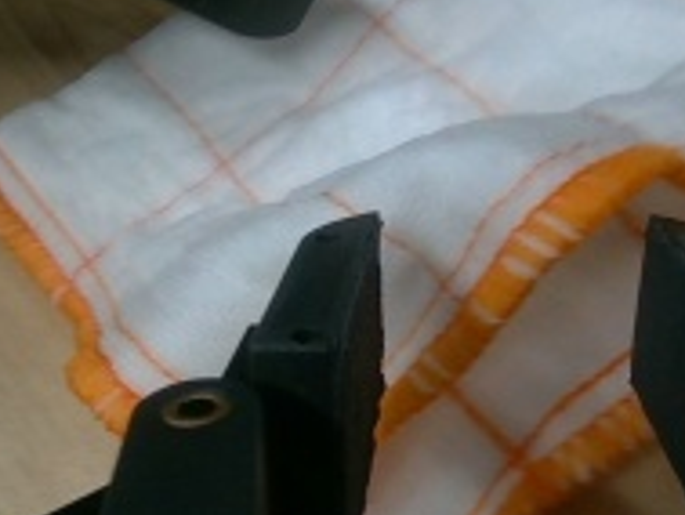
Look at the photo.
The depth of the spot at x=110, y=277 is 159 millimetres.
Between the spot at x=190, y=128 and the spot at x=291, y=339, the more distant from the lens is the spot at x=190, y=128.
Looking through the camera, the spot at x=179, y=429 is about 68 millimetres away.
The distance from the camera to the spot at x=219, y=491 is 60 millimetres.
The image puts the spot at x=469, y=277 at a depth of 109 millimetres.
